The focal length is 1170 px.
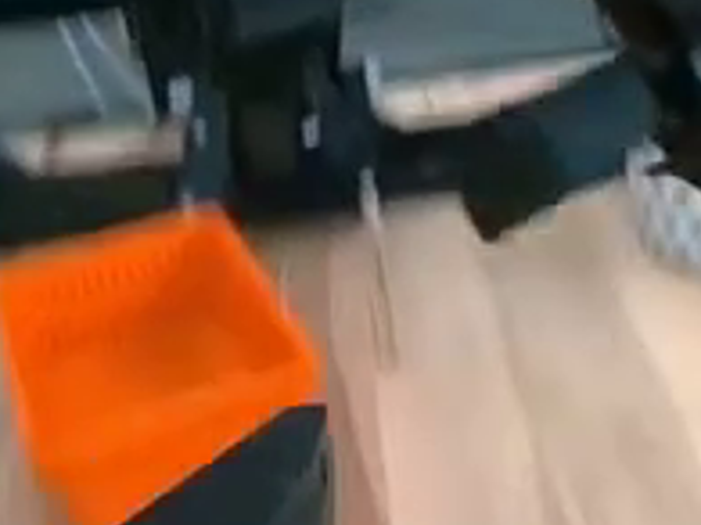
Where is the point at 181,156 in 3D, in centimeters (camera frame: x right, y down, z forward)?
(-10.6, -6.8, 76.5)

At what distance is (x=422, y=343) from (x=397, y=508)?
121mm

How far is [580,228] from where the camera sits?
26.21 inches

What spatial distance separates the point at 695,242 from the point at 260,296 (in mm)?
240

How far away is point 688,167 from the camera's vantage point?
0.326 meters

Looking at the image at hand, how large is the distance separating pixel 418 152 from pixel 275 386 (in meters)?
0.320

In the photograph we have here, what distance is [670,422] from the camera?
1.677 ft

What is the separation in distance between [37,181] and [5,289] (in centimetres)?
18.9

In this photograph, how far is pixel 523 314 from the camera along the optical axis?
0.602m

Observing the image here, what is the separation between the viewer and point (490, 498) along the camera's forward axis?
488mm

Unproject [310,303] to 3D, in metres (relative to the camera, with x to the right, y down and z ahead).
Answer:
(-0.019, 0.022, 0.638)

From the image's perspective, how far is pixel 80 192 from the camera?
739 mm

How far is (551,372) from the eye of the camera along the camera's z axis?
556 millimetres

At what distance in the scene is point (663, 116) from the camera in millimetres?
326

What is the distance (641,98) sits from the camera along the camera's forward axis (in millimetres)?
337

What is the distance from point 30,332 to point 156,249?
69mm

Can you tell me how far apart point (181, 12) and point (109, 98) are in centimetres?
11.0

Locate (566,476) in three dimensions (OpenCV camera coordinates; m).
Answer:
(0.093, 0.091, 0.492)
